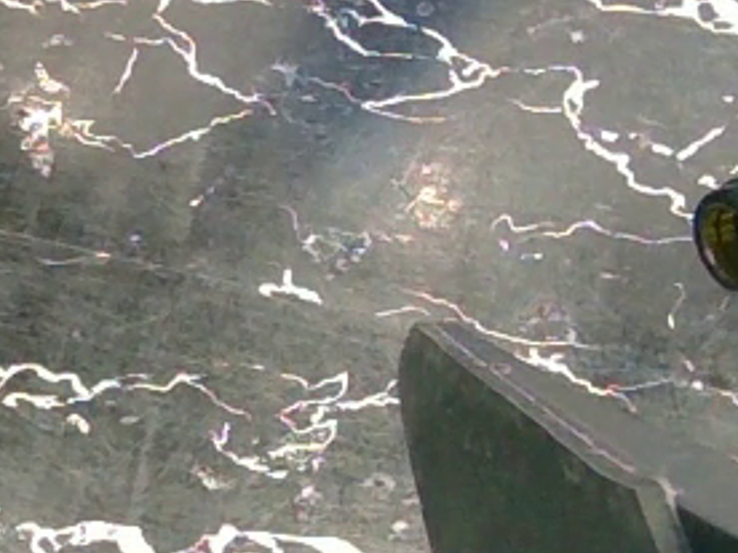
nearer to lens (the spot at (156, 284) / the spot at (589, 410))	the spot at (589, 410)
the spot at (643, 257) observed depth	13.4 inches
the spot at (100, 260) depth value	12.3 inches
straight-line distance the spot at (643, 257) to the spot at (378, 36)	3.9 inches
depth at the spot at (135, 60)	13.4 inches
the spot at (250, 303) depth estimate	12.4 inches
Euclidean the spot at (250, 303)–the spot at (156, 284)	1.0 inches
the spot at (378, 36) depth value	14.1 inches
